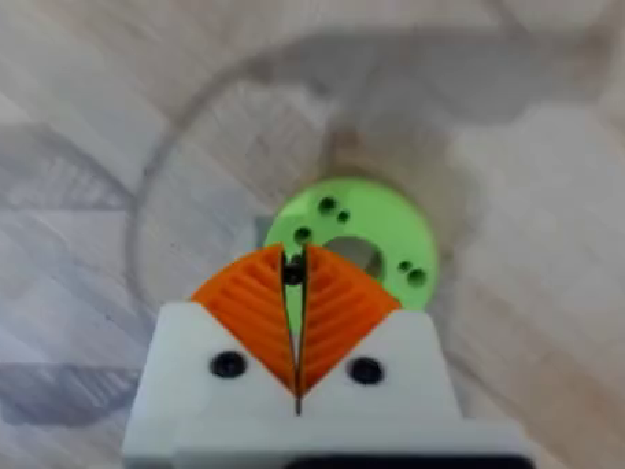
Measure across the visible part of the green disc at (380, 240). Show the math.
True size ≈ 8.0 cm
Endpoints: (290, 199), (438, 266)
Apparent size = √((438 - 290)² + (266 - 199)²) = 162 px
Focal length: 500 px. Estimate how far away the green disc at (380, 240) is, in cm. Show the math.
Distance = focal length · true size / apparent size = 500 · 8.0 / 162 = 24.7 cm
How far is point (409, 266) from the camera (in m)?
0.250
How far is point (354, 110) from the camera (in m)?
0.246
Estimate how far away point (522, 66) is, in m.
0.235
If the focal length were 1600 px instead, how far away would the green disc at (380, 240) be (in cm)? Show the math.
Distance = focal length · true size / apparent size = 1600 · 8.0 / 162 = 79.0 cm
